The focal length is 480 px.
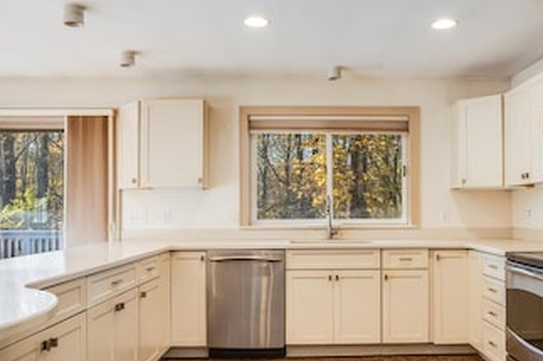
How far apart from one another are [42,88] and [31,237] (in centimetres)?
135

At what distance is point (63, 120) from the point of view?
182 inches

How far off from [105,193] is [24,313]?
3356 mm

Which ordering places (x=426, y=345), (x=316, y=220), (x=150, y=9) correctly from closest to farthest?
(x=150, y=9), (x=426, y=345), (x=316, y=220)

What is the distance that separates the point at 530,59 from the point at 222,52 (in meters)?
2.44

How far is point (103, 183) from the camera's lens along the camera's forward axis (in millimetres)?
4487

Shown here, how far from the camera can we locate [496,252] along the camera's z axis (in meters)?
3.05

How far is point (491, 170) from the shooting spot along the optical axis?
3764mm

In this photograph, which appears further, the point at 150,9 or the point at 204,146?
the point at 204,146

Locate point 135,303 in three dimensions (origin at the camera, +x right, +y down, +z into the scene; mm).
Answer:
(-848, 789, 3119)

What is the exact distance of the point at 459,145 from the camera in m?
4.02

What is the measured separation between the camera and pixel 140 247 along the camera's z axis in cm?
369

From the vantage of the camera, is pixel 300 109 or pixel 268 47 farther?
pixel 300 109

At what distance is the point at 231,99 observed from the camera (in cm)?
448

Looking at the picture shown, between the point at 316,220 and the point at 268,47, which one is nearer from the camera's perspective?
the point at 268,47

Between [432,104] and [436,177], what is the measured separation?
66 centimetres

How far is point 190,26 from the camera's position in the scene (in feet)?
10.9

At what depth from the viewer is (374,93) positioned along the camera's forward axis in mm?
4372

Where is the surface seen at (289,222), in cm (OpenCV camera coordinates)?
(19, 40, 442)

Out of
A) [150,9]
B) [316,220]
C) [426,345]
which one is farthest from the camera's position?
[316,220]

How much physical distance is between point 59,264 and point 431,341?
2710 mm

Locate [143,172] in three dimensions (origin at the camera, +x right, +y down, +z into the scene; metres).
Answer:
(-1.06, -0.05, 4.28)

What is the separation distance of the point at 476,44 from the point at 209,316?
290 centimetres
